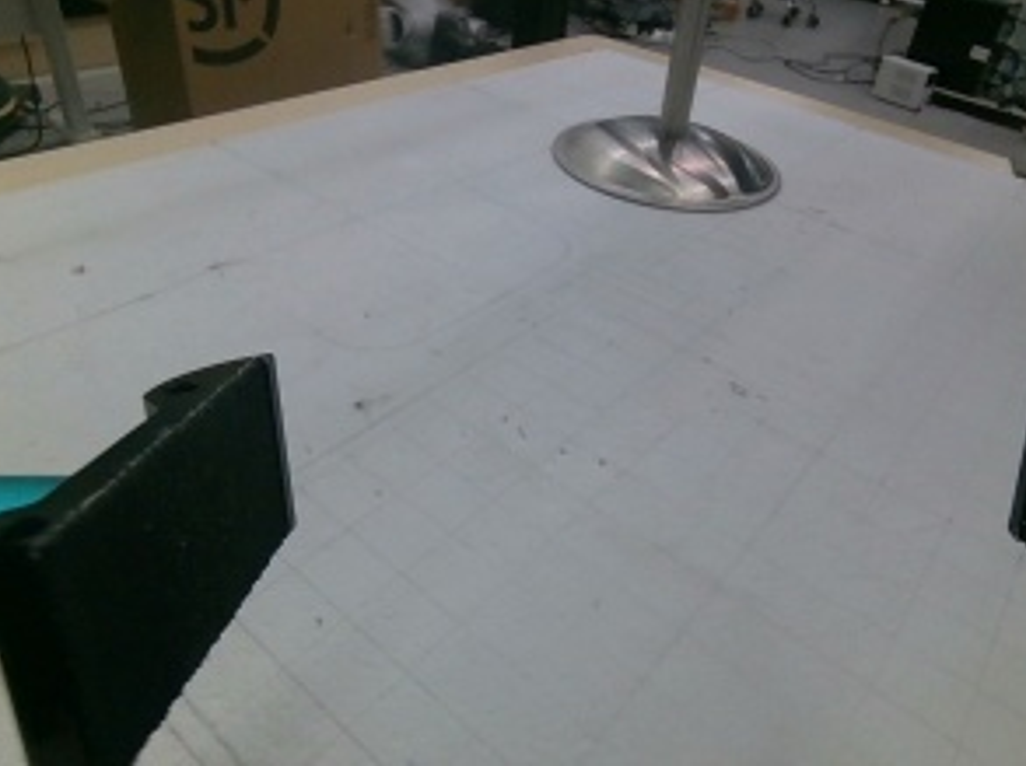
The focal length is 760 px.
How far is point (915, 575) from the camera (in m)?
0.240
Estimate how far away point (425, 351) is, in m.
0.308
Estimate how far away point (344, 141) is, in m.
0.477
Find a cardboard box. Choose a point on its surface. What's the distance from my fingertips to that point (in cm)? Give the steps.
Where the fingertips would meet: pixel (639, 396), depth ≈ 11.4 cm
Cardboard box: pixel (243, 5), depth ≈ 154.6 cm
Ahead = object depth - fingertip depth = 154.6 - 11.4 = 143.2 cm
Right of the fingertips ≈ -68.8 cm
Down from the fingertips ≈ -70.7 cm
Total distance = sqrt(ahead^2 + right^2 + down^2) = sqrt(143.2^2 + (-68.8)^2 + (-70.7)^2) = 173.9 cm
